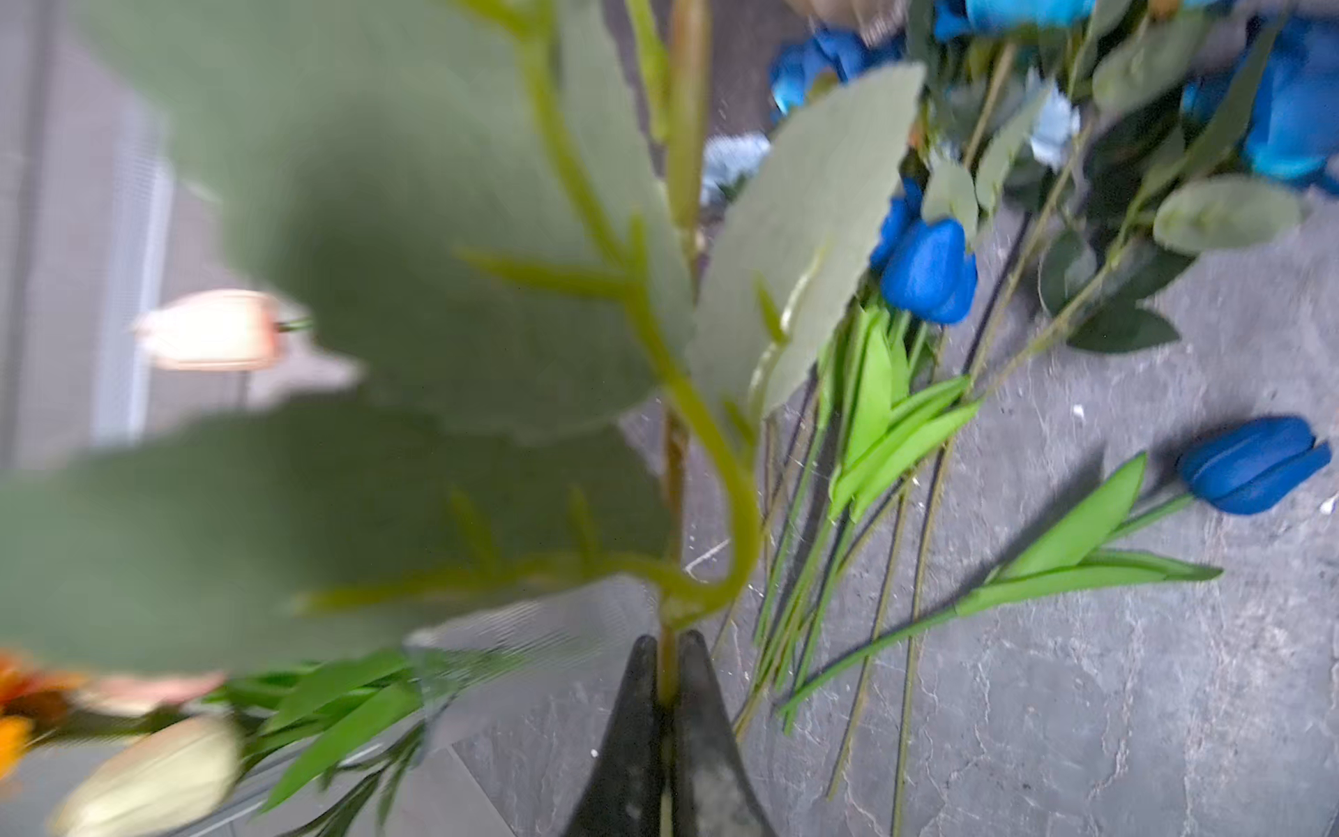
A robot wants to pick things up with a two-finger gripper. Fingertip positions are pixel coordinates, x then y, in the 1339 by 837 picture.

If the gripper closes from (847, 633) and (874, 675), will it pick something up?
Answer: Yes

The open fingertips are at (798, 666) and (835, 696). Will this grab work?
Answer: No

